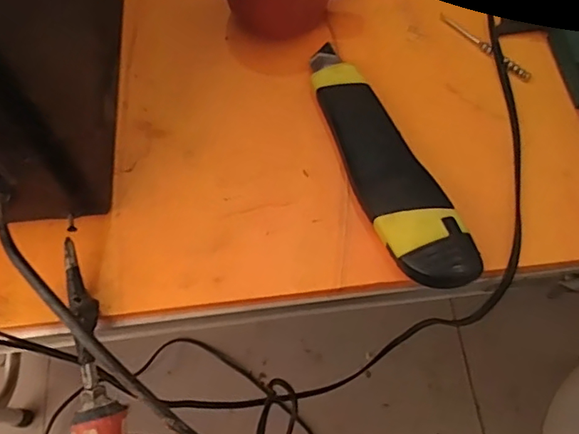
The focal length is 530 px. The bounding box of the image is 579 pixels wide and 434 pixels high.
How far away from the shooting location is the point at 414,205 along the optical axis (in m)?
0.261

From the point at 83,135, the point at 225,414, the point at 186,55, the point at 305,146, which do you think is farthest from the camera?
the point at 225,414

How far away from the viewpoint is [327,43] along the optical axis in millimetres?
325

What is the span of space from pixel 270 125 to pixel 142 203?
0.085 meters

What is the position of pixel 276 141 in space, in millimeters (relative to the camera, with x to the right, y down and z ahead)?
(-7, -43, 302)

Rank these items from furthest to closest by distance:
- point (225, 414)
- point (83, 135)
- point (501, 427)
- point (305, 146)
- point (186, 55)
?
point (501, 427) > point (225, 414) > point (186, 55) > point (305, 146) > point (83, 135)

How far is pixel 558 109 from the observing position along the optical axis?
30.4 centimetres

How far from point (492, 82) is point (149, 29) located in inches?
8.49

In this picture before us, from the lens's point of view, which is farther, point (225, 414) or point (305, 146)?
point (225, 414)

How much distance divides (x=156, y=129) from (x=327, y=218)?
0.114 meters

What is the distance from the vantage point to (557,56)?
12.30 inches

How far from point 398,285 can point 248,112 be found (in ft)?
0.436

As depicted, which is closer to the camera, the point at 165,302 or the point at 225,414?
the point at 165,302

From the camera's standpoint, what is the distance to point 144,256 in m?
0.273

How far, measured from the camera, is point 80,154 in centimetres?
24.3

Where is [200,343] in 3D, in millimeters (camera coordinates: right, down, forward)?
(-133, 190, 792)

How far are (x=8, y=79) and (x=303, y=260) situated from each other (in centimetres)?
15.2

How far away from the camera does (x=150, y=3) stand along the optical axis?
13.84 inches

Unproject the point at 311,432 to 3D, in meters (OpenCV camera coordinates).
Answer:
(0.029, 0.288, 0.707)

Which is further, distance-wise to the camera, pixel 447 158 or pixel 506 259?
pixel 447 158

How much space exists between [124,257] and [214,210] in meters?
0.052

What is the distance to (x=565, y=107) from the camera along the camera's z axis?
30.3 cm

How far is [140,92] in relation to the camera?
0.320 m
